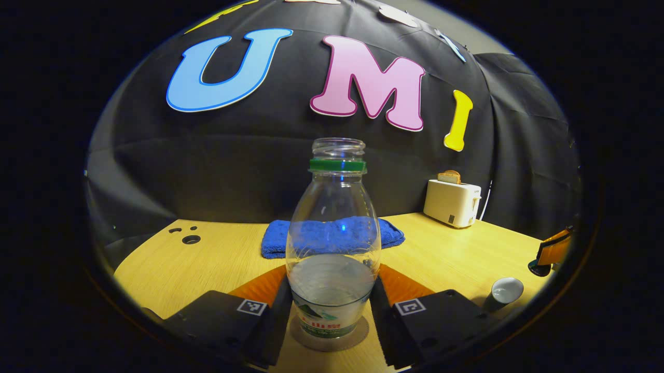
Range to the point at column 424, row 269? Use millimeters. Roughly 261 millimeters from the viewpoint.
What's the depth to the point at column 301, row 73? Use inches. That's 11.0 inches.
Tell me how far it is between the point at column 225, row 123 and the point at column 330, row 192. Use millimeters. Roughly 345 millimeters.
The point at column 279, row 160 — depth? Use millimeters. Somewhere near 362 millimeters.
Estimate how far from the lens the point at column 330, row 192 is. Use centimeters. Somewhere near 8.7 centimeters.
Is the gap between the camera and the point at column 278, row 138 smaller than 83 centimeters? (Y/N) Y.
